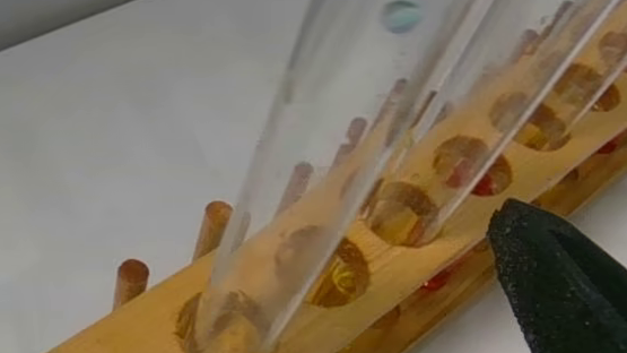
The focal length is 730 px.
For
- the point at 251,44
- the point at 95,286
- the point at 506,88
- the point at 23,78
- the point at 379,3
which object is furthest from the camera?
the point at 251,44

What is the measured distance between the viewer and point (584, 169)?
1.111 feet

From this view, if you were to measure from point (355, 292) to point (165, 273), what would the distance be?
111 mm

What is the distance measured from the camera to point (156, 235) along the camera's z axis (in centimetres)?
27.8

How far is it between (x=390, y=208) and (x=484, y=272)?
11.2 centimetres

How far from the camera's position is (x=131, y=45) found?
34.9 cm

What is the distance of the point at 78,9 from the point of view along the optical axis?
0.356 m

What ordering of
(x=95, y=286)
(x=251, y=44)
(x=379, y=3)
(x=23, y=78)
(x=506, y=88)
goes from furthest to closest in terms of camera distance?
(x=251, y=44) > (x=23, y=78) > (x=95, y=286) > (x=506, y=88) > (x=379, y=3)

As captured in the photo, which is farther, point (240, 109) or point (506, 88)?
point (240, 109)

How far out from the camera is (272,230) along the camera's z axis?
123 mm

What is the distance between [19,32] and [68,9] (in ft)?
0.091

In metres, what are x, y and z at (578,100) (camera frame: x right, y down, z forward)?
(0.071, -0.020, 0.225)

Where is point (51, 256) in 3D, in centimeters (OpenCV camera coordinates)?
(-9.7, 2.9, 25.8)

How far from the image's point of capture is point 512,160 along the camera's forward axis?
0.218m

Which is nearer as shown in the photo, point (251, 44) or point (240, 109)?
point (240, 109)

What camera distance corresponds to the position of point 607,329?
0.334 feet

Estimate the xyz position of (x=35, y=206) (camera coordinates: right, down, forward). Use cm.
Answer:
(-10.8, 1.1, 27.1)

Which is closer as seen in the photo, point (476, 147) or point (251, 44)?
point (476, 147)

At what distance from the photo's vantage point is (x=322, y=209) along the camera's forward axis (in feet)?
0.387

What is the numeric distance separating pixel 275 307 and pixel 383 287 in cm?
4.7

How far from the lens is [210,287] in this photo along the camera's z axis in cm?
14.3

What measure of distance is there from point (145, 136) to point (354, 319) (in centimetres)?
17.2

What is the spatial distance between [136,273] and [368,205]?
6.1cm
